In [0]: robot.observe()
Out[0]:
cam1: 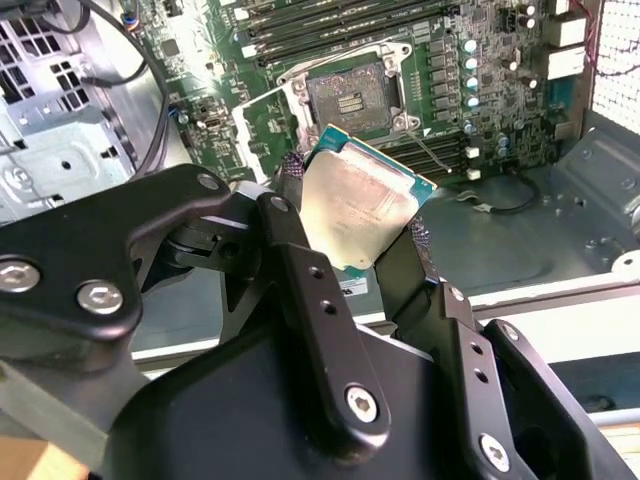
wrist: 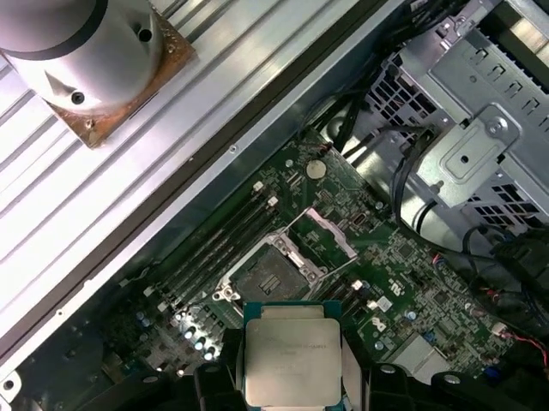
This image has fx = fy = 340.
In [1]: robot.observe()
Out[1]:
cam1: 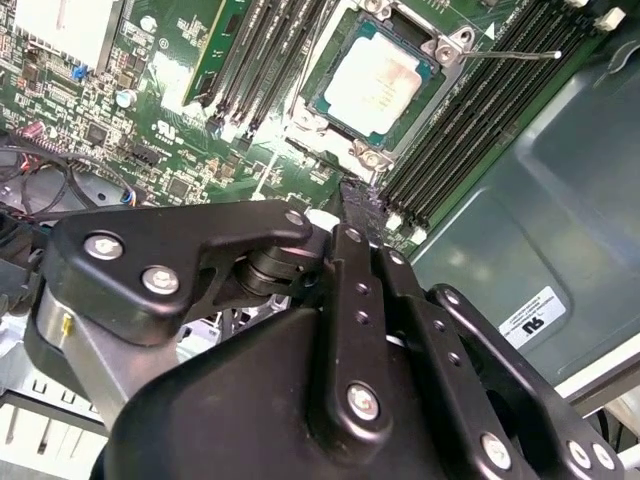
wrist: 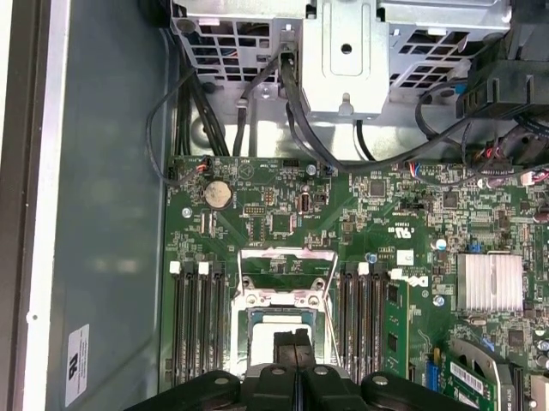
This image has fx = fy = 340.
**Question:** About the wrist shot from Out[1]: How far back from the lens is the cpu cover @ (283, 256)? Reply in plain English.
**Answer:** Depth: 259 millimetres.

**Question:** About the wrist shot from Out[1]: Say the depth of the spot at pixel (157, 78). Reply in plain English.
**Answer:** The camera is 241 millimetres from the spot at pixel (157, 78).

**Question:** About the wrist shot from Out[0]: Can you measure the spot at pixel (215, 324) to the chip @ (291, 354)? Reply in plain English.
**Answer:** roughly 205 millimetres

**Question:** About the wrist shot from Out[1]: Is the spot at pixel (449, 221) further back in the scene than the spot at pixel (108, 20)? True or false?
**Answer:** true

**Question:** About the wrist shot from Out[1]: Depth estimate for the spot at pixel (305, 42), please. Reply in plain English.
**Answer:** Its depth is about 186 millimetres.

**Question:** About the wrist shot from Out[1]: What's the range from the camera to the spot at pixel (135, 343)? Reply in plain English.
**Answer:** Depth: 212 millimetres.

